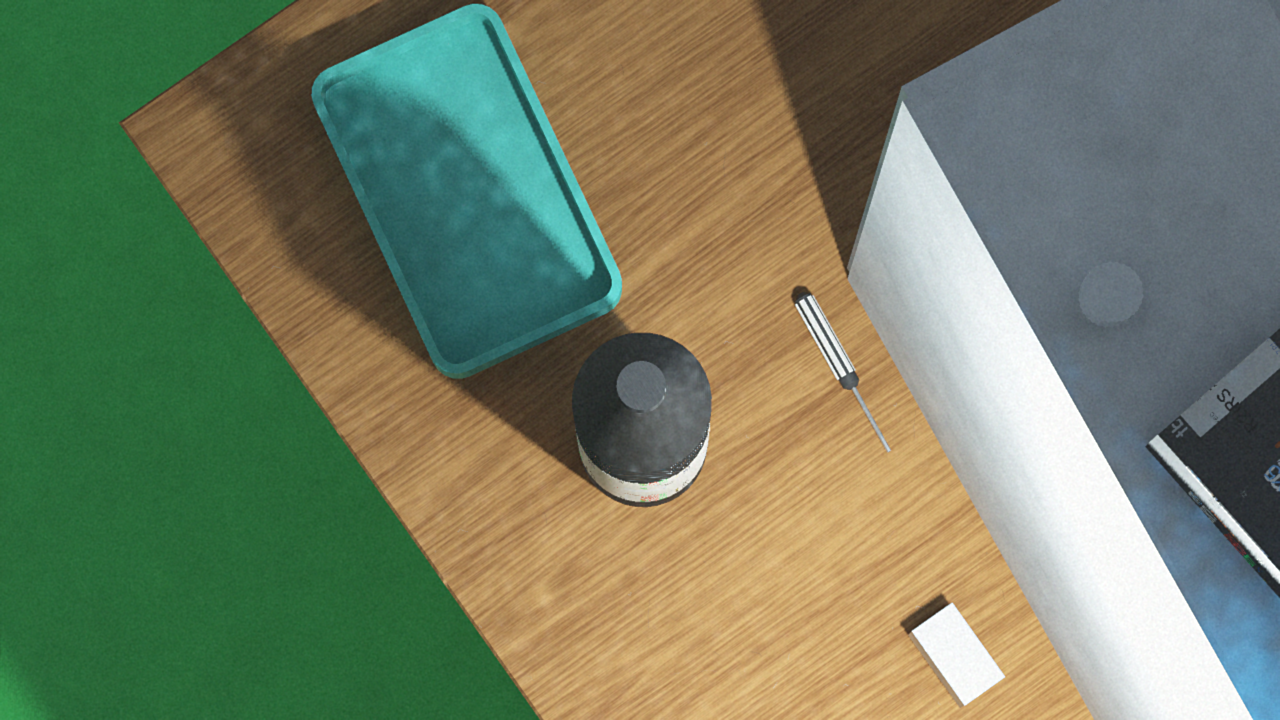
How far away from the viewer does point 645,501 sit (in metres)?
2.661

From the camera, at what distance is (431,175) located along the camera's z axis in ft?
8.957

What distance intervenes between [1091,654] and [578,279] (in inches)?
17.91

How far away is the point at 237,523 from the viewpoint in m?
3.566

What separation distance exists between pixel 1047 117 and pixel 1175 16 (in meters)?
0.089

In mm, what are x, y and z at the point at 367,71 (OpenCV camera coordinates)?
(-189, -200, 2740)

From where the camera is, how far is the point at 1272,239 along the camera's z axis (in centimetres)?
210.1

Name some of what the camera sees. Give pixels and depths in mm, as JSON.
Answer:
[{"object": "tray", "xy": [467, 191], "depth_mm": 2728}, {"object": "cap", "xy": [1110, 294], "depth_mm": 2078}]

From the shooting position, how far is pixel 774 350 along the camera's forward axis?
106.91 inches

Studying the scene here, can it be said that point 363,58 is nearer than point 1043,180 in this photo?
No

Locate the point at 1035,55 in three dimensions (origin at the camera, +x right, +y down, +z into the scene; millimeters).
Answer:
(212, -163, 2115)

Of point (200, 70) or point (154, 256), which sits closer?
point (200, 70)

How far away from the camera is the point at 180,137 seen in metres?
2.737

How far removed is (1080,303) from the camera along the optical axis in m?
2.093

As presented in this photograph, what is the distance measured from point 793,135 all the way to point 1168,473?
708 millimetres

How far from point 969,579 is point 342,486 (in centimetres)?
100.7

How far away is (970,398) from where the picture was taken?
2.449 m

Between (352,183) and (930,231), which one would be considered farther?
(352,183)
